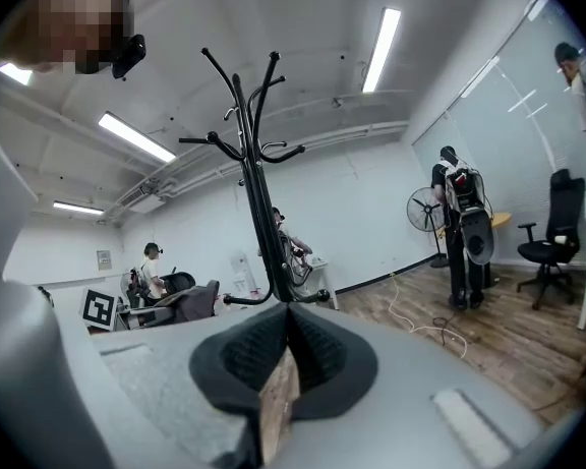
Checking: how far is the point at (303,119) from my camera right now?
=> 8.9 ft
How far back from the lens is the rack near (262,211)?
=> 1.1 ft
quick q: the point at (182,145) under 6 ft from the cam? (Y/N)
=> N
Which one is less deep in the scene, the point at (149,216) or the point at (383,306)?
=> the point at (383,306)
How far does the point at (212,253) lie from the point of view of this shot?
=> 10.1 ft
